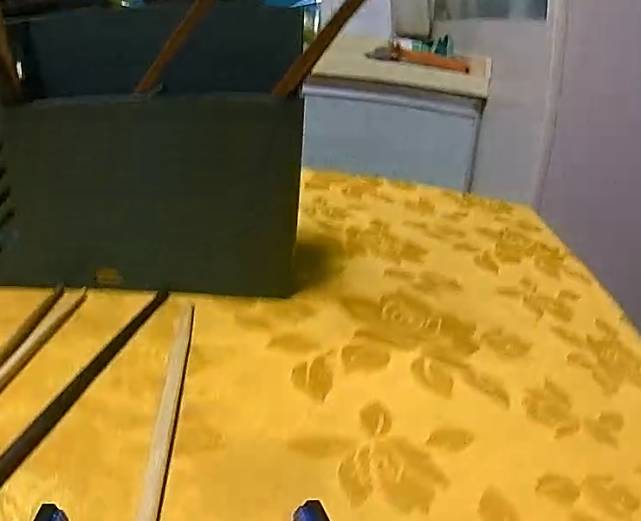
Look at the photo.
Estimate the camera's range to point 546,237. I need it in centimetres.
Approx. 48.0 cm

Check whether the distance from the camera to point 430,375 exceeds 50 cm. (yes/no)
No

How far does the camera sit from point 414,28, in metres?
Approx. 1.295 m

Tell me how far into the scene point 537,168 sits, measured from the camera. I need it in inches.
Approx. 29.1 in

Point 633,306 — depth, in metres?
Approx. 0.817 m

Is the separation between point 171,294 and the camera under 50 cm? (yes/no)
Yes

